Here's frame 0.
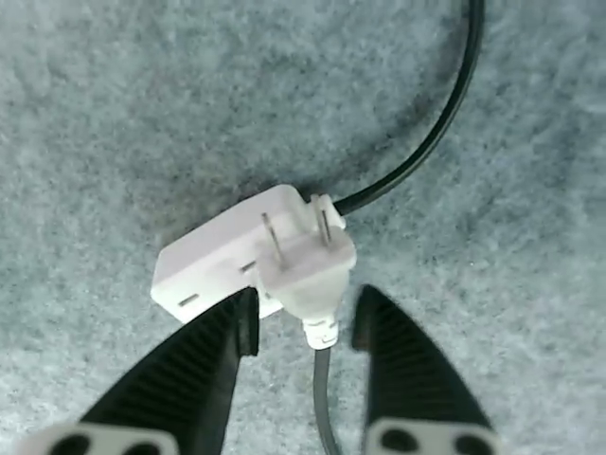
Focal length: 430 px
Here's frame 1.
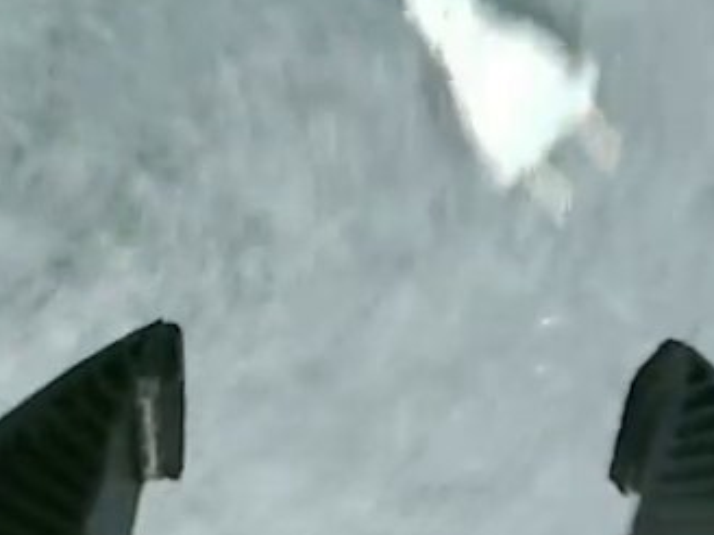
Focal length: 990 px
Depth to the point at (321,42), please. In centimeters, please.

Roughly 18.3 centimetres.

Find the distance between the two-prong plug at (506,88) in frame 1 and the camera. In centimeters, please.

That's 19.5 centimetres.

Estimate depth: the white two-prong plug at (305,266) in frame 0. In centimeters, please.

12.4 centimetres or so.

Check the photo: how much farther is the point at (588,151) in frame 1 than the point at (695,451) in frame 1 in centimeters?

9.9 centimetres, approximately.

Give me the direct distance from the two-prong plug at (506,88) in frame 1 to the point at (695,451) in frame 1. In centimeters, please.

Best guess: 10.4 centimetres.

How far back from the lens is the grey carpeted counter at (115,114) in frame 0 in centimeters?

Somewhere near 13.1 centimetres.

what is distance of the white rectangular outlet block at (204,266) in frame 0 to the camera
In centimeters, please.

Roughly 13.6 centimetres.

